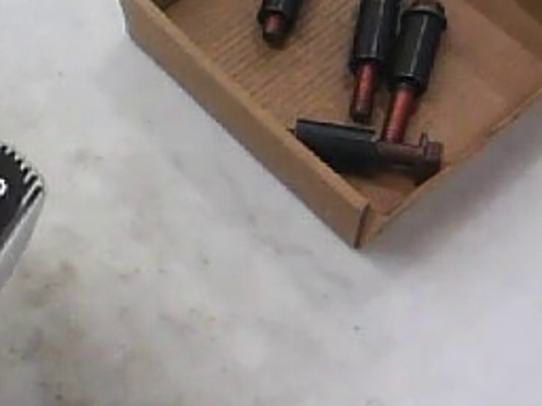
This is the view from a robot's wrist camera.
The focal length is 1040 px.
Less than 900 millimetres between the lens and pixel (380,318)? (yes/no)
Yes.
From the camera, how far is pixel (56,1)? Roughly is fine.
487 millimetres.
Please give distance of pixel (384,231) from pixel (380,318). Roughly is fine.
39 millimetres.
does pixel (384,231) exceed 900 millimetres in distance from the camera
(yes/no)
No.
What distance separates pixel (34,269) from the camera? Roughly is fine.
428 millimetres.
